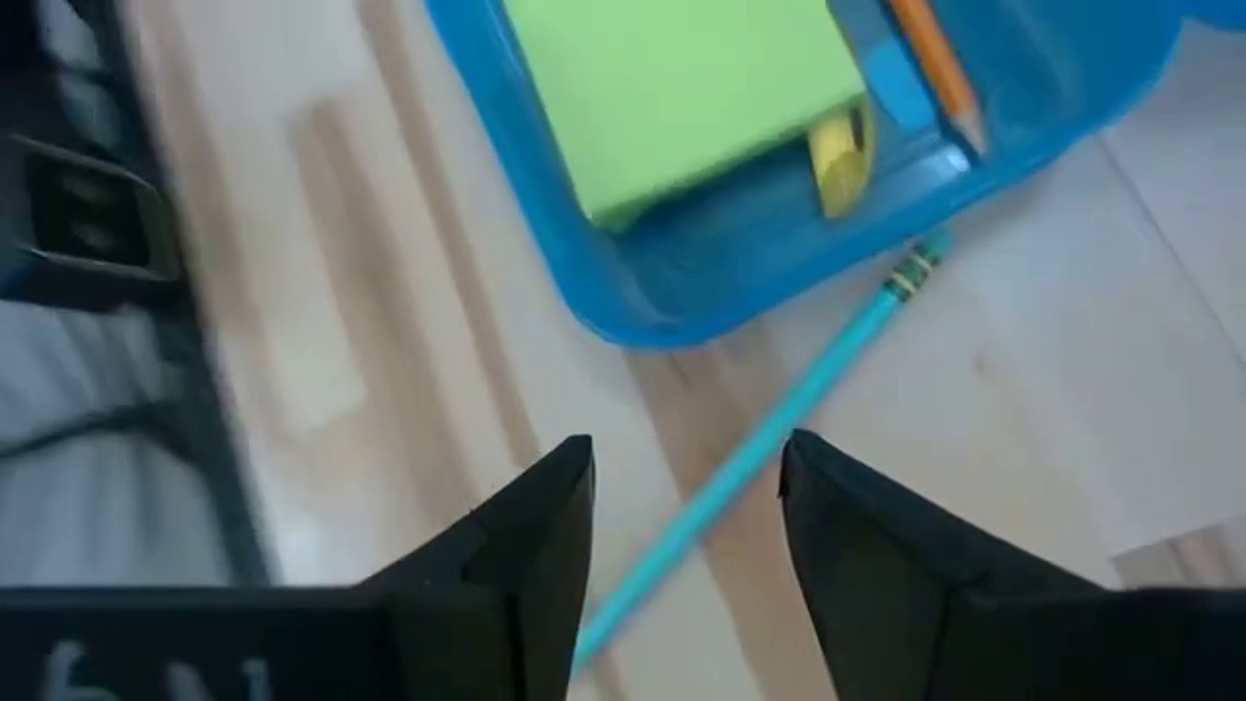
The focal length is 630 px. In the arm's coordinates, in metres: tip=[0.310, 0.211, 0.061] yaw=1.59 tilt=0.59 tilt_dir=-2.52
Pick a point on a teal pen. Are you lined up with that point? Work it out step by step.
Teal pen: at (742, 468)
Where the gripper would land: (754, 449)
Offset right in the picture ~ -0.004 m
Offset up in the picture ~ -0.005 m
Picture right, in the arm's axes = (cos(yaw), sin(yaw)) = (cos(1.59), sin(1.59)) = (-0.019, 1.000)
Picture up, in the arm's axes = (-sin(yaw), cos(yaw)) = (-1.000, -0.019)
Move = offset right * picture right + offset up * picture up = -0.004 * (-0.019, 1.000) + (-0.005) * (-1.000, -0.019) = (0.005, -0.004) m
New position = tip + move = (0.310, 0.211) + (0.005, -0.004) = (0.315, 0.207) m
Distance to move = sqrt(0.005**2 + (-0.004)**2) = 0.006 m
Lined up (within 0.02 m)? 0.006 < 0.02, so yes
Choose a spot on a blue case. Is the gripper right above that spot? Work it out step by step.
Blue case: at (729, 250)
Where the gripper would land: (754, 449)
Offset right in the picture ~ -0.006 m
Offset up in the picture ~ 0.054 m
Picture right, in the arm's axes = (cos(yaw), sin(yaw)) = (cos(1.59), sin(1.59)) = (-0.019, 1.000)
Picture up, in the arm's axes = (-sin(yaw), cos(yaw)) = (-1.000, -0.019)
Move = offset right * picture right + offset up * picture up = -0.006 * (-0.019, 1.000) + 0.054 * (-1.000, -0.019) = (-0.054, -0.007) m
New position = tip + move = (0.310, 0.211) + (-0.054, -0.007) = (0.256, 0.204) m
Distance to move = sqrt((-0.054)**2 + (-0.007)**2) = 0.054 m
Lined up (within 0.02 m)? 0.054 >= 0.02, so no
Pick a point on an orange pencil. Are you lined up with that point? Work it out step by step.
Orange pencil: at (958, 96)
Where the gripper would land: (754, 449)
Offset right in the picture ~ 0.054 m
Offset up in the picture ~ 0.089 m
Picture right, in the arm's axes = (cos(yaw), sin(yaw)) = (cos(1.59), sin(1.59)) = (-0.019, 1.000)
Picture up, in the arm's axes = (-sin(yaw), cos(yaw)) = (-1.000, -0.019)
Move = offset right * picture right + offset up * picture up = 0.054 * (-0.019, 1.000) + 0.089 * (-1.000, -0.019) = (-0.090, 0.052) m
New position = tip + move = (0.310, 0.211) + (-0.090, 0.052) = (0.220, 0.263) m
Distance to move = sqrt((-0.090)**2 + 0.052**2) = 0.104 m
Lined up (within 0.02 m)? 0.104 >= 0.02, so no
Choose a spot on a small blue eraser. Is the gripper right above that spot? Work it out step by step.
Small blue eraser: at (892, 78)
Where the gripper would land: (754, 449)
Offset right in the picture ~ 0.039 m
Offset up in the picture ~ 0.097 m
Picture right, in the arm's axes = (cos(yaw), sin(yaw)) = (cos(1.59), sin(1.59)) = (-0.019, 1.000)
Picture up, in the arm's axes = (-sin(yaw), cos(yaw)) = (-1.000, -0.019)
Move = offset right * picture right + offset up * picture up = 0.039 * (-0.019, 1.000) + 0.097 * (-1.000, -0.019) = (-0.098, 0.037) m
New position = tip + move = (0.310, 0.211) + (-0.098, 0.037) = (0.212, 0.248) m
Distance to move = sqrt((-0.098)**2 + 0.037**2) = 0.105 m
Lined up (within 0.02 m)? 0.105 >= 0.02, so no
